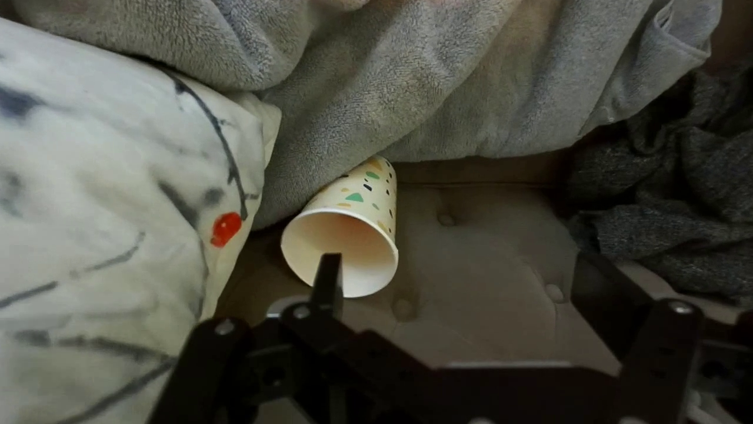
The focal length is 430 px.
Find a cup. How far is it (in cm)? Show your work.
Location: (343, 224)
Edges: (323, 188), (384, 286)
Size in pixels = √((384 - 323)² + (286 - 188)²) = 115 px
Real size ≈ 8.7 cm
Distance from the camera = focal length × real size / size in pixels = 430 × 8.7 / 115 = 32.5 cm
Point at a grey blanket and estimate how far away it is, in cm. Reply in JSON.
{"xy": [416, 80], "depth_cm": 30.7}
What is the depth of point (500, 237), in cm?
43.7
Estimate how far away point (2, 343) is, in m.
0.12
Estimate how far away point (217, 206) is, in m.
0.22
